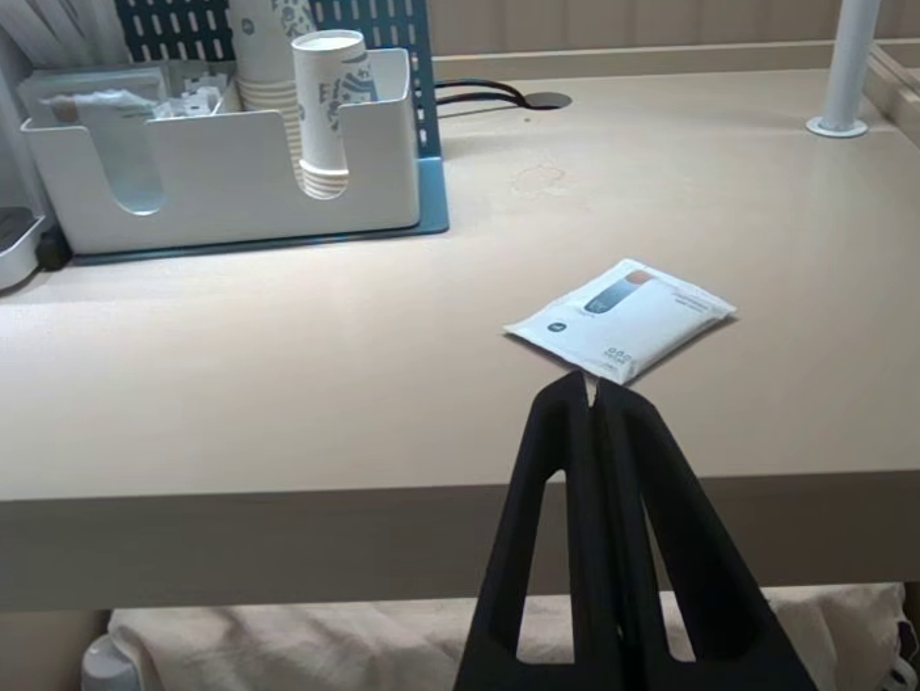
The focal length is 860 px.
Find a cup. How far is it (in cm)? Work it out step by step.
Location: (333, 59)
Opposite edges: (299, 105), (375, 97)
Size in pixels = √((375 − 299)² + (105 − 97)²) = 76 px
Physical size ≈ 5.6 cm
Distance = focal length × physical size ÷ size in pixels = 860 × 5.6 ÷ 76 = 63.4 cm
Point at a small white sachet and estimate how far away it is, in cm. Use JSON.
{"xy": [617, 321], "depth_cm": 56.0}
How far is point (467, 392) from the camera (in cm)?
51.8
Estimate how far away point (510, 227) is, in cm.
69.0
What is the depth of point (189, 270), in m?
0.65
